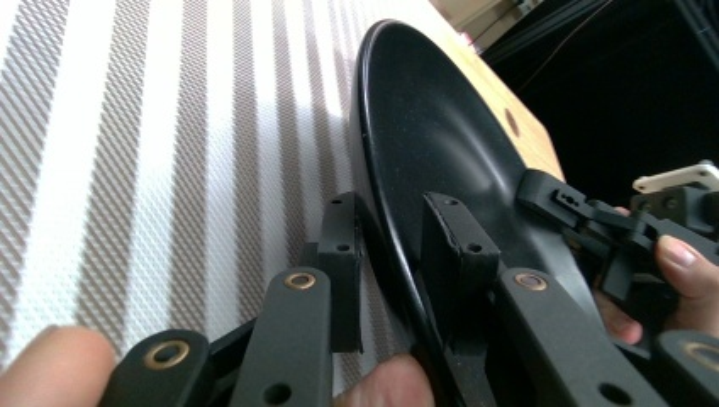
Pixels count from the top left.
[INFO] point column 141, row 21 camera range: 132 millimetres
[INFO] more distant: point column 85, row 319 or point column 509, row 167: Point column 509, row 167
[INFO] spatial distance point column 457, row 183 to point column 316, row 131: 88 millimetres
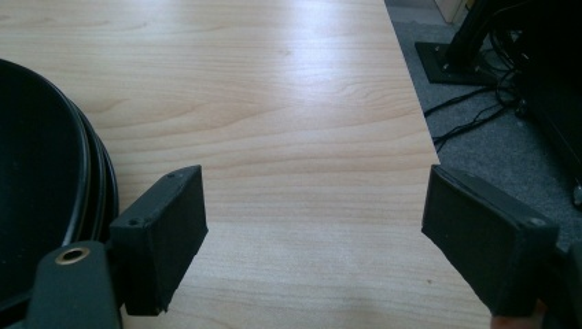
[INFO] point column 489, row 23 camera range: 1155 millimetres
[INFO] more distant: point column 383, row 174 or point column 76, row 15: Point column 76, row 15
[INFO] spatial distance point column 155, row 118 to point column 254, row 289: 124 millimetres
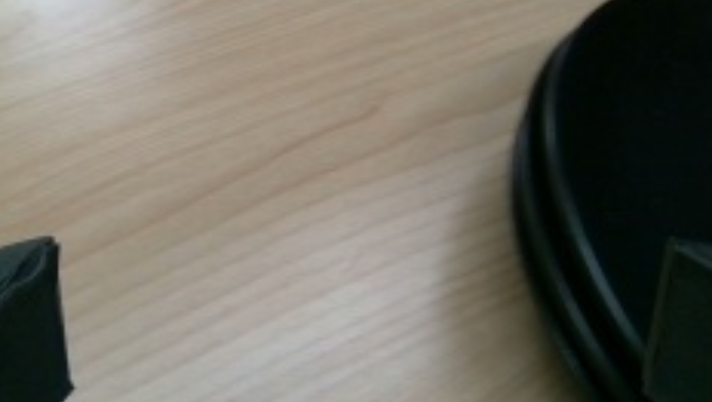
[INFO] point column 78, row 69 camera range: 226 millimetres
[INFO] more distant: point column 237, row 69 or point column 332, row 222: Point column 237, row 69
[INFO] spatial distance point column 296, row 314 to point column 397, row 191: 57 millimetres
